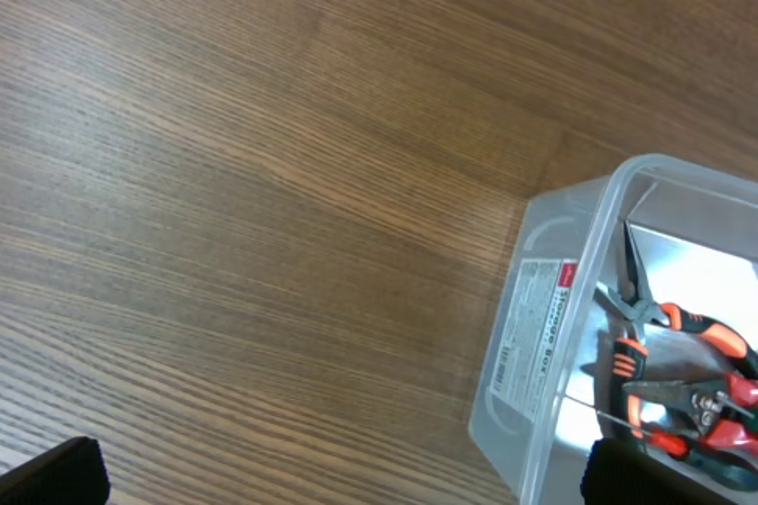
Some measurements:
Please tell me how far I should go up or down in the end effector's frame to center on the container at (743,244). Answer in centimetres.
down: 6 centimetres
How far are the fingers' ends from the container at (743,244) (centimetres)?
37 centimetres
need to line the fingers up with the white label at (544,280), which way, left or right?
right
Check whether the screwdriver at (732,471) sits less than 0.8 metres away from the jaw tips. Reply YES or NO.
YES
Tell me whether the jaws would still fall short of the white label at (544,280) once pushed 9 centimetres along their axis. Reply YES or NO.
YES
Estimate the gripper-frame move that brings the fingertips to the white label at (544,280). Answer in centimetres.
right: 10 centimetres, down: 4 centimetres, forward: 17 centimetres
